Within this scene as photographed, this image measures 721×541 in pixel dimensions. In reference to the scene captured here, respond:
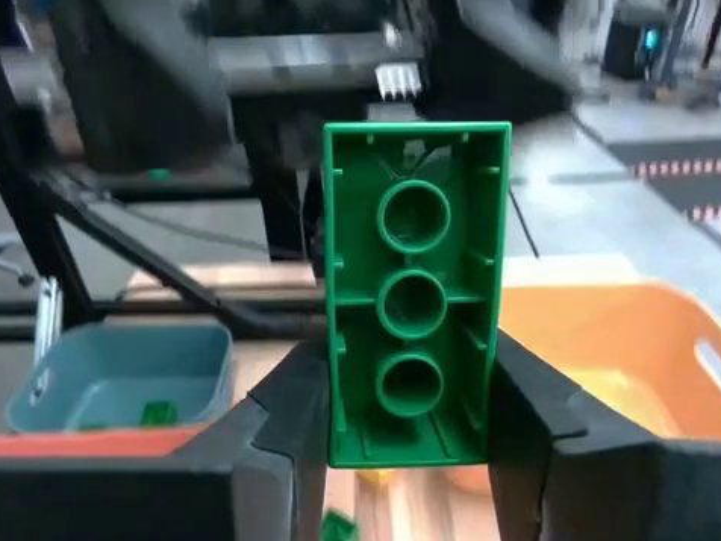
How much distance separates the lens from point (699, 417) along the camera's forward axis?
1.562 feet

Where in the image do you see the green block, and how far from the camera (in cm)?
(417, 294), 9.4 cm

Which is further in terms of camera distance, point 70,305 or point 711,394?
point 70,305

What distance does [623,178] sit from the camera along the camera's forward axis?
3003mm

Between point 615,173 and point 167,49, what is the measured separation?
11.075ft

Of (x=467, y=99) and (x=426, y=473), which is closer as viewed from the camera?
(x=467, y=99)

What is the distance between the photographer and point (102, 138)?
0.454 ft

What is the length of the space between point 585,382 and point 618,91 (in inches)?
183.08

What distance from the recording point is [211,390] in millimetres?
569

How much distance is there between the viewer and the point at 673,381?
0.517 metres

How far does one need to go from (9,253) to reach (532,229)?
2603 millimetres

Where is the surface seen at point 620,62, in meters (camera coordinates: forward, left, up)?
(4.404, -2.278, 1.825)

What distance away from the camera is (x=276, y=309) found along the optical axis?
0.676 metres

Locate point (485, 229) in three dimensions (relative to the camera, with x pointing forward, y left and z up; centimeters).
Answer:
(8.9, -2.2, 0.7)

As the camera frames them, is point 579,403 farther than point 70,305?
No

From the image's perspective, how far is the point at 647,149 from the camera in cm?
334.2

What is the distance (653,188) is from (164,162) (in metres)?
3.267

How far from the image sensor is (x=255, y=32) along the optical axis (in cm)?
15.5
